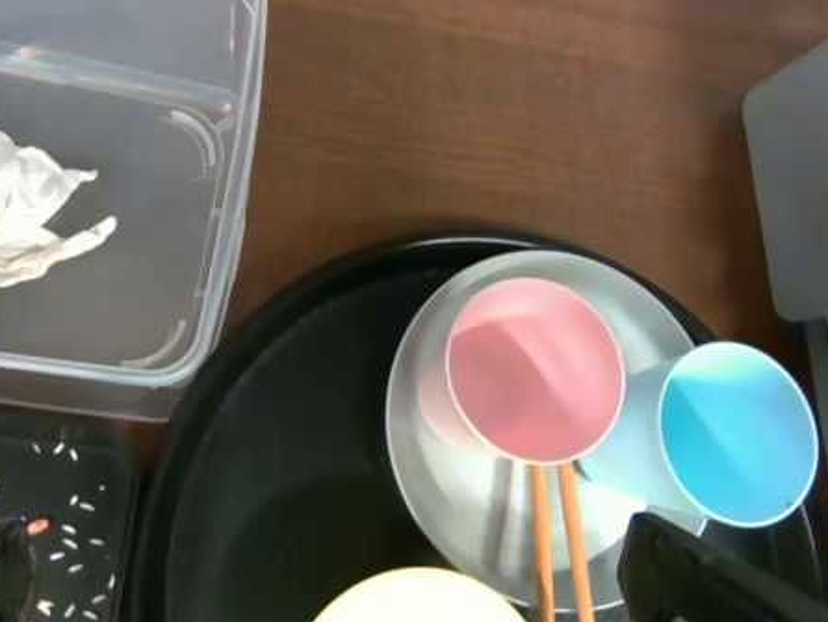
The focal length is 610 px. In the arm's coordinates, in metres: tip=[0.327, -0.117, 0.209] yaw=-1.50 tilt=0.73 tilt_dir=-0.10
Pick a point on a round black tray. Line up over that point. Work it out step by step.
Round black tray: pixel (277, 520)
Spot straight below the gripper: (265, 510)
Gap right in the picture ≈ 0.007 m
Gap up in the picture ≈ -0.004 m
Picture right, in the arm's axes = (cos(yaw), sin(yaw)) = (cos(-1.50), sin(-1.50)) = (0.071, -0.997)
Picture up, in the arm's axes = (-sin(yaw), cos(yaw)) = (0.997, 0.071)
Move = gap right * picture right + gap up * picture up = 0.007 * (0.071, -0.997) + (-0.004) * (0.997, 0.071) = (-0.003, -0.007) m
Target = tip + move = (0.327, -0.117) + (-0.003, -0.007) = (0.324, -0.124) m
Length of the move = sqrt((-0.003)^2 + (-0.007)^2) = 0.008 m
Lined up to begin with (within 0.02 m)? 0.008 < 0.02, so yes
